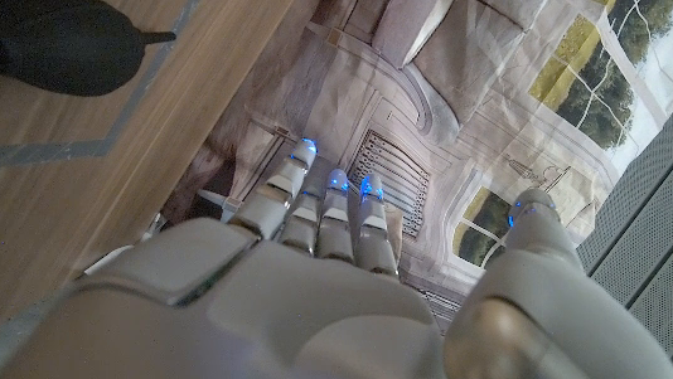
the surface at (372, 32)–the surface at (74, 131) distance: 419 millimetres
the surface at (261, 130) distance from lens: 554 millimetres
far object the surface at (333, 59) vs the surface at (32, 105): the surface at (333, 59)
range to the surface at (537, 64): 504 millimetres
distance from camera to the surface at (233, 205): 568 millimetres
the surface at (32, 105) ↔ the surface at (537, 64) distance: 678 millimetres
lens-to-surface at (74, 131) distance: 267 millimetres
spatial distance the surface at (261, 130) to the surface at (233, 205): 145 millimetres
